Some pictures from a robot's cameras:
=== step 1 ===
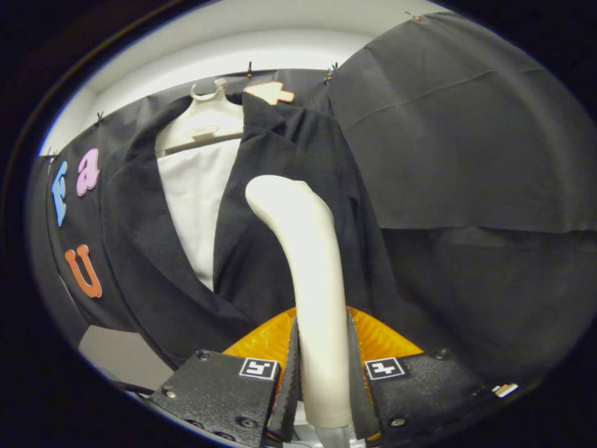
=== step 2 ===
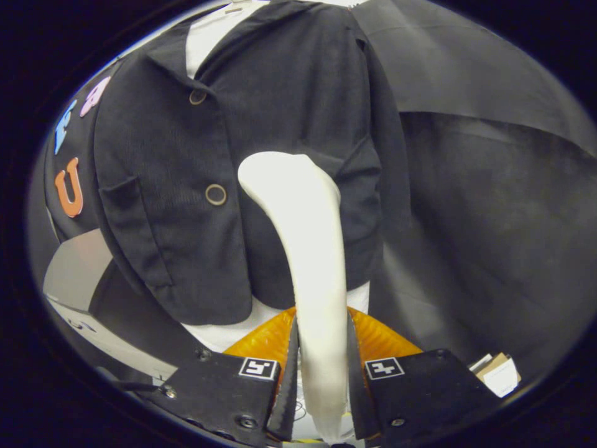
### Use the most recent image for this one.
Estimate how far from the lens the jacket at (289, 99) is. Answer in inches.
approx. 6.6 in

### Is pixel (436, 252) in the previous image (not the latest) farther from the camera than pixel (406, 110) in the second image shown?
yes

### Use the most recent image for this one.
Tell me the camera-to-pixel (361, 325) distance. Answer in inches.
approx. 3.9 in

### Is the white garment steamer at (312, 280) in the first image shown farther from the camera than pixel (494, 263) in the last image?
no

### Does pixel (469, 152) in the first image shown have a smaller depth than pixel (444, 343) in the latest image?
yes

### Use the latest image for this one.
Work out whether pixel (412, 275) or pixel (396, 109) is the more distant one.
pixel (412, 275)

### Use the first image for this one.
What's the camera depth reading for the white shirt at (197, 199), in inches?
approx. 8.3 in

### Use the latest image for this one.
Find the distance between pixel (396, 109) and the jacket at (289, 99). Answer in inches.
approx. 5.8 in

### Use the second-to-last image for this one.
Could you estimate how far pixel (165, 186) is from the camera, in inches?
approx. 8.0 in

